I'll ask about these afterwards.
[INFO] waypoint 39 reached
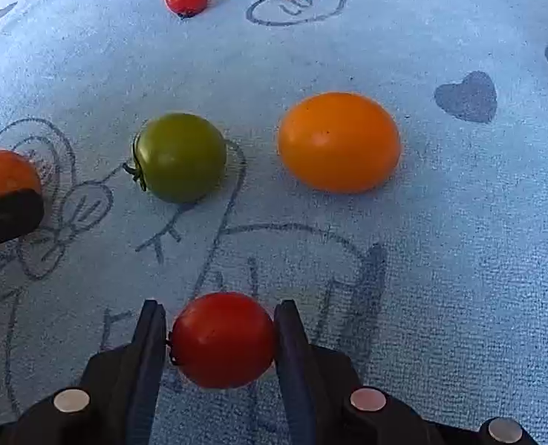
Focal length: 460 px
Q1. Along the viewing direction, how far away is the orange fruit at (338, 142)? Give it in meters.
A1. 0.154

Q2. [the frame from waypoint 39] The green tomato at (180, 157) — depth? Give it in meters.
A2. 0.164

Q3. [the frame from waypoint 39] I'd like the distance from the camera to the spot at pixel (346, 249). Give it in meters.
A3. 0.162

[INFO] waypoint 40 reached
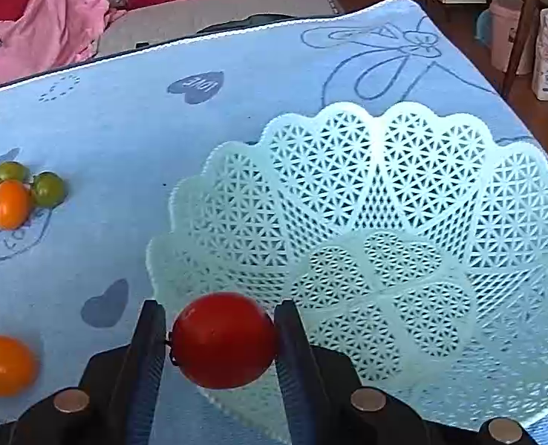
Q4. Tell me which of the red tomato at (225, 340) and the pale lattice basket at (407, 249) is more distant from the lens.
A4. pale lattice basket

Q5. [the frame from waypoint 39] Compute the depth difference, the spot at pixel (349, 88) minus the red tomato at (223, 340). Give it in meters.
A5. 0.098

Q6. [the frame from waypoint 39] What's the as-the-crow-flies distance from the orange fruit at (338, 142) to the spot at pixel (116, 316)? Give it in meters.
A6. 0.100

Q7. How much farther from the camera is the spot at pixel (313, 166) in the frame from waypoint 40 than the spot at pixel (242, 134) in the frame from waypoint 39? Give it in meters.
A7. 0.084

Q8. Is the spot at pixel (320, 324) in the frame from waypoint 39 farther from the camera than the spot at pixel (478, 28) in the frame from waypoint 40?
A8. No.

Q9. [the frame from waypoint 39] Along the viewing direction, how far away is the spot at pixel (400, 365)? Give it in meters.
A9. 0.136

